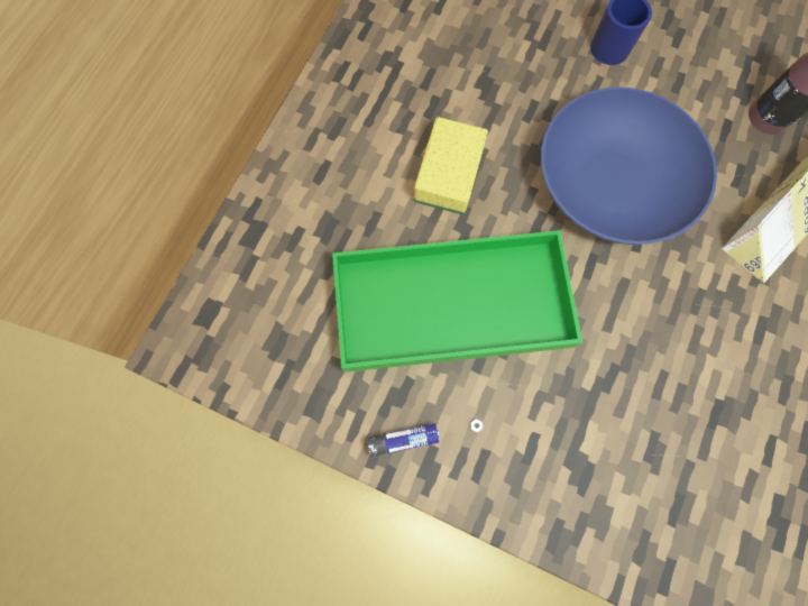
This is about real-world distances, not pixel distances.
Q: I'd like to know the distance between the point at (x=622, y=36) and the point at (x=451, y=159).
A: 23.5 centimeters.
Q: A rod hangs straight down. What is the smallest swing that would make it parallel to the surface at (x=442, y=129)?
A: 90°.
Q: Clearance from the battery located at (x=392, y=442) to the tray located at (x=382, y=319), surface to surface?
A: 5.8 centimeters.
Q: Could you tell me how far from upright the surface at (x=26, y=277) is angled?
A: 0°.
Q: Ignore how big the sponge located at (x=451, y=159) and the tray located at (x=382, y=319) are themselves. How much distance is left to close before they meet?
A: 3.9 centimeters.
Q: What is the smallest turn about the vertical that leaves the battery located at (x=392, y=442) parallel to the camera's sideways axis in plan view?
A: 11°.
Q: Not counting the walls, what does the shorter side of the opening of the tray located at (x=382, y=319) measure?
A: 10.7 centimeters.
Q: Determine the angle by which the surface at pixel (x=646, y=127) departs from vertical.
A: 49°.
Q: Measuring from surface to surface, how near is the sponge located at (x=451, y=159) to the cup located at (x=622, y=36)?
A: 17.8 centimeters.
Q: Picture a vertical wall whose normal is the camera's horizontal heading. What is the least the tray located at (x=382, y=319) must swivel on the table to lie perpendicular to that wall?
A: 82°.
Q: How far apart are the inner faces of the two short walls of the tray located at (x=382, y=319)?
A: 22.0 centimeters.
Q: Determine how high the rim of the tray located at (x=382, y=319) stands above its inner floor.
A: 2.4 centimeters.
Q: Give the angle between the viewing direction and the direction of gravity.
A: 15°.
